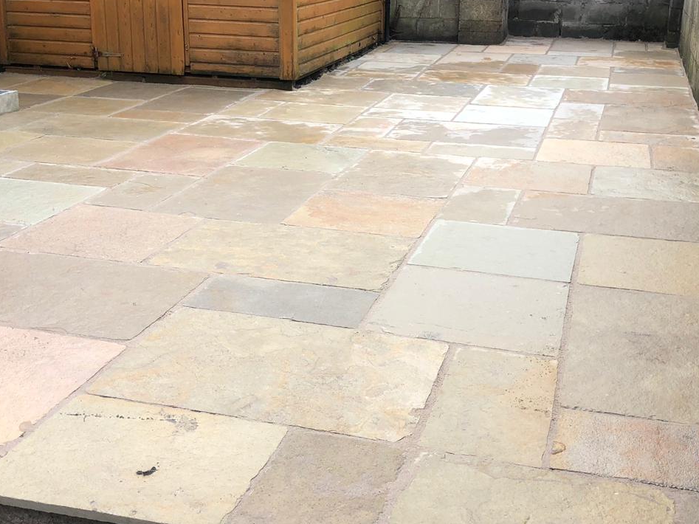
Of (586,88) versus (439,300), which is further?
(586,88)

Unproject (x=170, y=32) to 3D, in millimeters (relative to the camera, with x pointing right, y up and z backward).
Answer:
(-1575, 2016, -7863)

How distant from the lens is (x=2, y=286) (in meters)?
3.57

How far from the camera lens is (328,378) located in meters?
2.86

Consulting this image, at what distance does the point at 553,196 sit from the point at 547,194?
50 mm

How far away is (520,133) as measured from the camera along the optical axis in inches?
250

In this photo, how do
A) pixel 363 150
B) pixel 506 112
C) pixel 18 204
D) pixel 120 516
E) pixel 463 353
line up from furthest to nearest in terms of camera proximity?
pixel 506 112 > pixel 363 150 > pixel 18 204 > pixel 463 353 > pixel 120 516

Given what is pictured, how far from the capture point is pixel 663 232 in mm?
4242

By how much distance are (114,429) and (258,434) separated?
0.40 m

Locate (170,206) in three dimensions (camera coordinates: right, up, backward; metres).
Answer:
(-0.91, 0.29, -4.60)

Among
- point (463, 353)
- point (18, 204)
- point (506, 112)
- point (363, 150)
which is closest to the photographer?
point (463, 353)

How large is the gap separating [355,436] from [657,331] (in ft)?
4.20

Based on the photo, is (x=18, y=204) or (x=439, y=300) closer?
(x=439, y=300)

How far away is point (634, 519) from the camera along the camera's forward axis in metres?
2.18

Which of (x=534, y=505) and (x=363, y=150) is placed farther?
(x=363, y=150)

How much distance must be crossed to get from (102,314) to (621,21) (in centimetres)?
958

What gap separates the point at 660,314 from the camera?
131 inches

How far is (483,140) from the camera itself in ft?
20.1

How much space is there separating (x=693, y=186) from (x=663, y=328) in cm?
205

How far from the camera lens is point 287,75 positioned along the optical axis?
25.6 feet

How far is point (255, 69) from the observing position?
784 centimetres

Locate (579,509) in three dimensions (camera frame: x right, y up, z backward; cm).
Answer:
(56, -60, -222)

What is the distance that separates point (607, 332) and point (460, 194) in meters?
1.81
